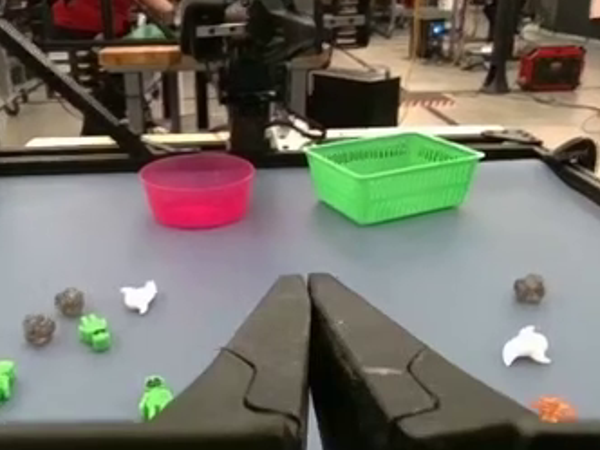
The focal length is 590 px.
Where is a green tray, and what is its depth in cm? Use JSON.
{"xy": [400, 176], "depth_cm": 55.9}
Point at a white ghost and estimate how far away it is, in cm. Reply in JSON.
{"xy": [528, 346], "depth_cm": 36.8}
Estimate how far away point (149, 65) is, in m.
1.971
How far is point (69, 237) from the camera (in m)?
0.552
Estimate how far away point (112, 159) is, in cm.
75.0
